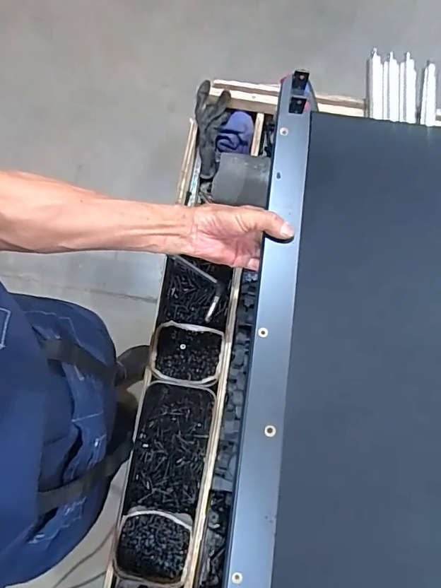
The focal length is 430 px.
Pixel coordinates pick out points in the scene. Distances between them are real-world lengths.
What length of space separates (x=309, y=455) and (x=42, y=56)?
1.745m

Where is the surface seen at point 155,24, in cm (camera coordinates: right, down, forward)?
(-23.5, -97.9, 157.7)

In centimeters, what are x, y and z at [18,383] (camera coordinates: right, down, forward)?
(-16.3, 7.2, 35.1)

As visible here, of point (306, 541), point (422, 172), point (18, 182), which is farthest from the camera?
point (422, 172)

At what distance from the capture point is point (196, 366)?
30.48 inches

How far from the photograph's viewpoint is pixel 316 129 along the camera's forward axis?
0.545 meters

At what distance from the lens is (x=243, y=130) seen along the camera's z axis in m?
0.910

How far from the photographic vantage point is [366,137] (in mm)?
549

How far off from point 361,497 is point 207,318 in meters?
0.387

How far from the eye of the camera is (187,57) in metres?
1.589

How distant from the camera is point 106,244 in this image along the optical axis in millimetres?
484

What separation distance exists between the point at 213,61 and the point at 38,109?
74.2 cm

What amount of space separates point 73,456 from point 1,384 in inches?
6.52

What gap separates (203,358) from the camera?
77.7cm

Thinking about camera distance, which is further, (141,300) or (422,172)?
(141,300)

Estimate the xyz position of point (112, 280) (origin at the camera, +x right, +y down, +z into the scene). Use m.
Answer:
(-0.355, -0.043, 1.422)

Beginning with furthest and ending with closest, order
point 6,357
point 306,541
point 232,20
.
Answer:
1. point 232,20
2. point 306,541
3. point 6,357

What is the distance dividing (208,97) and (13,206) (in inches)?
23.50

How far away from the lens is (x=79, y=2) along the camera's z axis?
160.9cm

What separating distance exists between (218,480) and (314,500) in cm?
28.2

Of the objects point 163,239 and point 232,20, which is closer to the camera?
point 163,239

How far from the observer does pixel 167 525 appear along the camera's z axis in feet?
2.359
